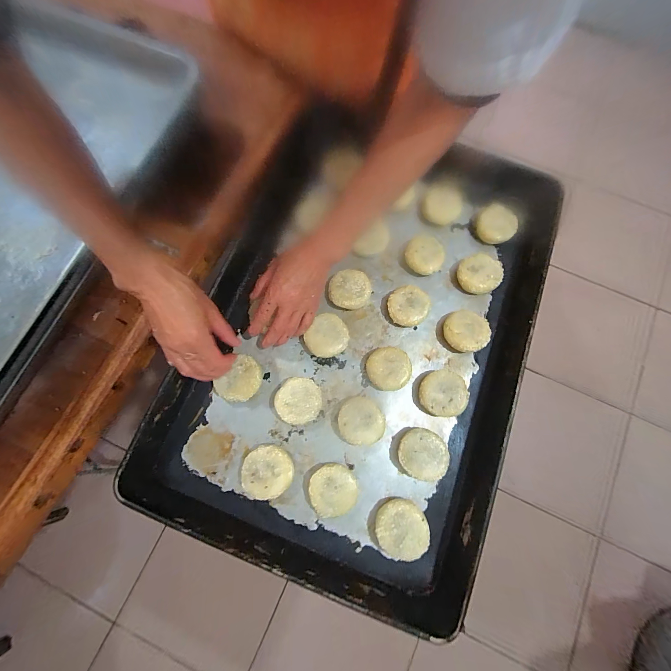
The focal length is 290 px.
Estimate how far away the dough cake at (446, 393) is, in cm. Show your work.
Endpoints: (417, 393), (469, 393)
Actual size ≈ 6.9 cm
Size in the image = 469 - 417 = 52 px
Depth = focal length * actual size / size in the image = 290 * 6.9 / 52 = 38.5 cm
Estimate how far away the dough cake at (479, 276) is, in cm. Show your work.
Endpoints: (455, 273), (504, 273)
Actual size ≈ 7.1 cm
Size in the image = 504 - 455 = 49 px
Depth = focal length * actual size / size in the image = 290 * 7.1 / 49 = 42.0 cm
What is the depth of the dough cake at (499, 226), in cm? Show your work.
Endpoints: (474, 223), (518, 223)
Actual size ≈ 6.7 cm
Size in the image = 518 - 474 = 44 px
Depth = focal length * actual size / size in the image = 290 * 6.7 / 44 = 44.2 cm
